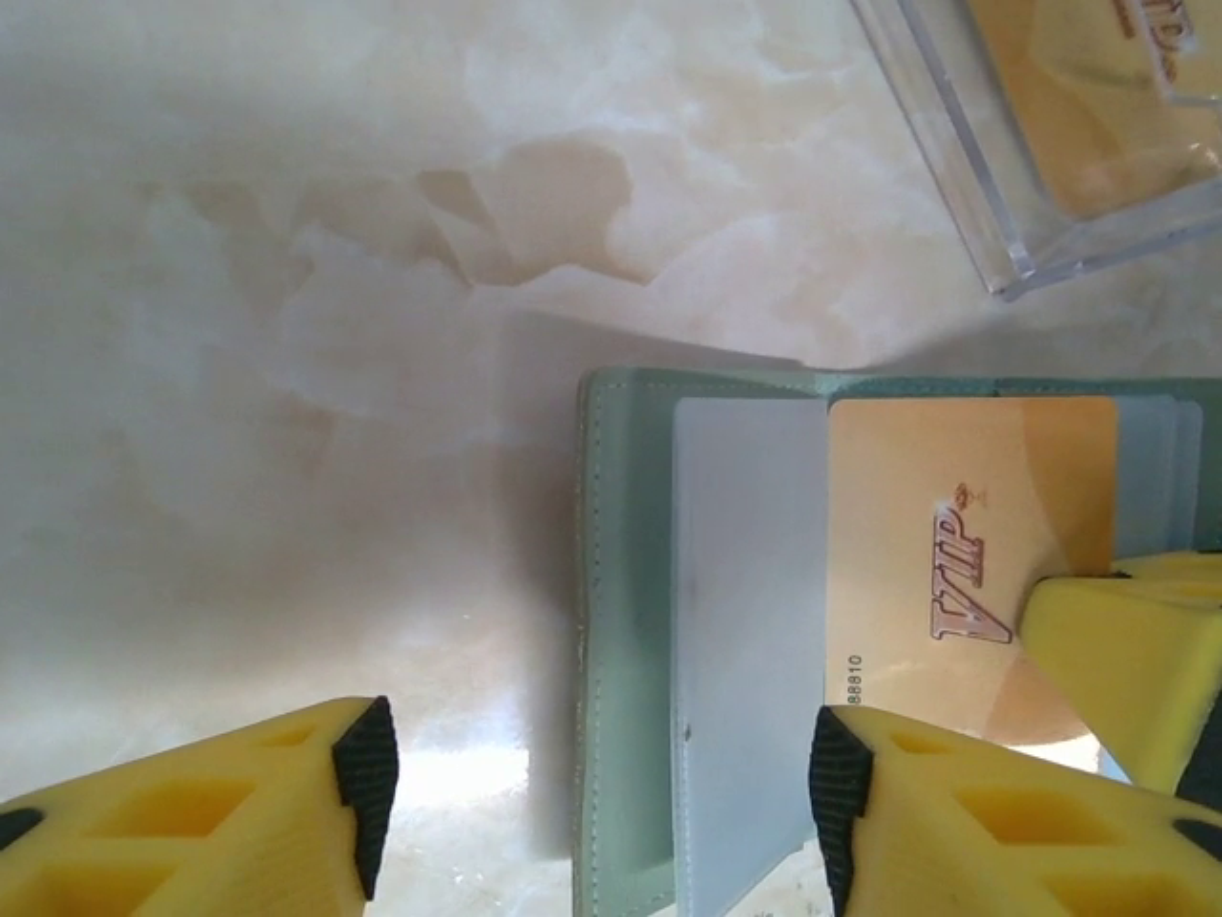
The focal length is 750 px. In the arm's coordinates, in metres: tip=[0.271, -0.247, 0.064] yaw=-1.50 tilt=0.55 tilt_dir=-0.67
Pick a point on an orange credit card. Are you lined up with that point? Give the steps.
Orange credit card: pixel (955, 554)
Spot straight below the gripper: (498, 630)
Gap right in the image ~ 0.090 m
Gap up in the image ~ 0.012 m
Image right, in the arm's axes = (cos(yaw), sin(yaw)) = (cos(-1.50), sin(-1.50)) = (0.071, -0.997)
Image up, in the arm's axes = (-sin(yaw), cos(yaw)) = (0.997, 0.071)
Move = gap right * image right + gap up * image up = 0.090 * (0.071, -0.997) + 0.012 * (0.997, 0.071) = (0.018, -0.089) m
Goal = tip + move = (0.271, -0.247) + (0.018, -0.089) = (0.289, -0.336) m
Distance to move = sqrt(0.018**2 + (-0.089)**2) = 0.091 m
Lined up (within 0.02 m)? 0.091 >= 0.02, so no
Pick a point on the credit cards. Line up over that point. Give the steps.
Credit cards: pixel (1108, 96)
Spot straight below the gripper: (498, 630)
Gap right in the image ~ 0.120 m
Gap up in the image ~ 0.106 m
Image right, in the arm's axes = (cos(yaw), sin(yaw)) = (cos(-1.50), sin(-1.50)) = (0.071, -0.997)
Image up, in the arm's axes = (-sin(yaw), cos(yaw)) = (0.997, 0.071)
Move = gap right * image right + gap up * image up = 0.120 * (0.071, -0.997) + 0.106 * (0.997, 0.071) = (0.114, -0.112) m
Goal = tip + move = (0.271, -0.247) + (0.114, -0.112) = (0.385, -0.359) m
Distance to move = sqrt(0.114**2 + (-0.112)**2) = 0.160 m
Already lined up (within 0.02 m)? 0.160 >= 0.02, so no
